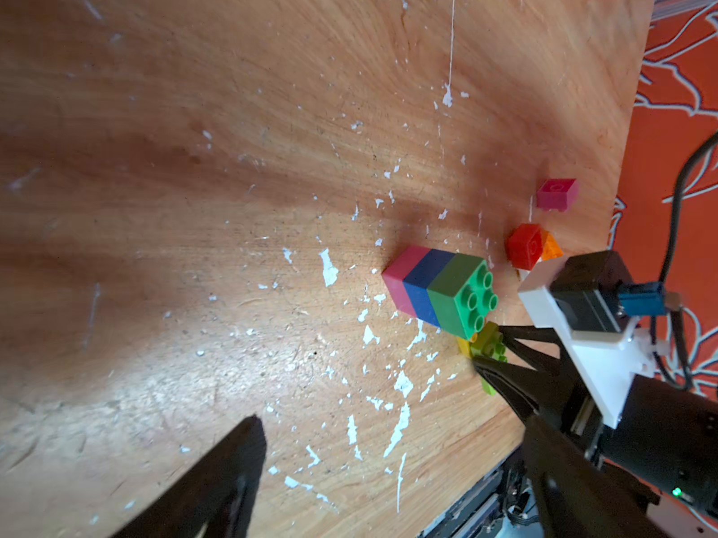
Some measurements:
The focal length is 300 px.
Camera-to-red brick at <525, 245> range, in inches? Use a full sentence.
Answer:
Seen from the camera, the red brick at <525, 245> lies at a depth of 10.5 inches.
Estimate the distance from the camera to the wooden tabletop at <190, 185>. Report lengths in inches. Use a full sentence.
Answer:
The distance between the lens and the wooden tabletop at <190, 185> is 4.9 inches.
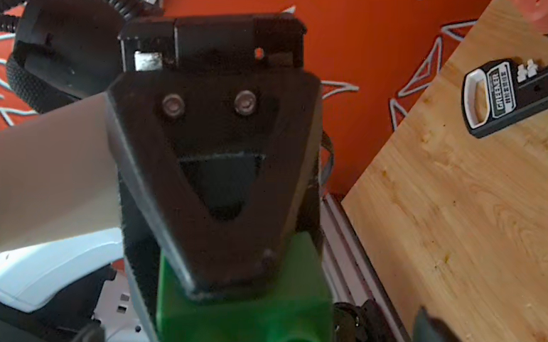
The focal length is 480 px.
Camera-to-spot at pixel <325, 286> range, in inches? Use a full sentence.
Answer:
Seen from the camera, the spot at pixel <325, 286> lies at a depth of 3.9 inches.
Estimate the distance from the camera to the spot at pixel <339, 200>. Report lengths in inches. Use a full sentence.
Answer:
The distance between the lens and the spot at pixel <339, 200> is 32.7 inches.
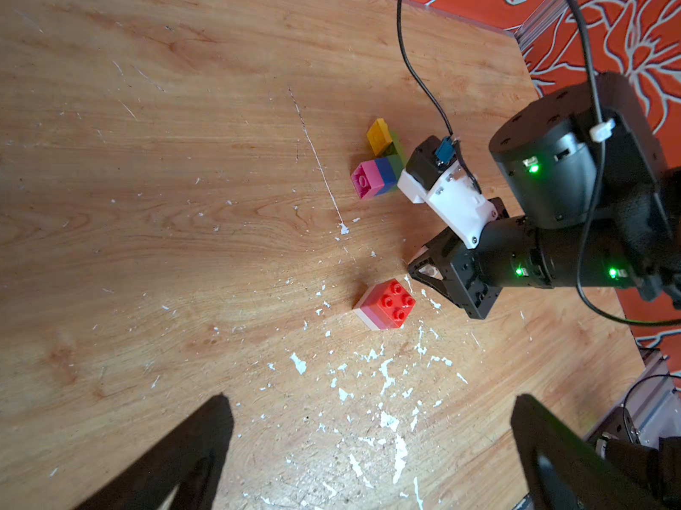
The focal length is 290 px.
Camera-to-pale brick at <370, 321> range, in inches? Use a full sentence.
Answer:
Seen from the camera, the pale brick at <370, 321> lies at a depth of 11.6 inches.
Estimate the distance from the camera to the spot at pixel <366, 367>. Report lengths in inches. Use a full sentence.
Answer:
The distance between the lens and the spot at pixel <366, 367> is 11.8 inches.
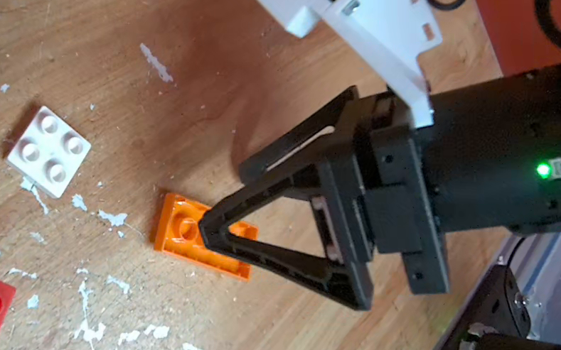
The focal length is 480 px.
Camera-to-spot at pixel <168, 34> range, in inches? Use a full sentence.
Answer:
Seen from the camera, the spot at pixel <168, 34> lies at a depth of 11.0 inches.
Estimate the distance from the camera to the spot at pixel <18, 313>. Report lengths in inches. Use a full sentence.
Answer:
The distance between the lens and the spot at pixel <18, 313> is 8.1 inches.
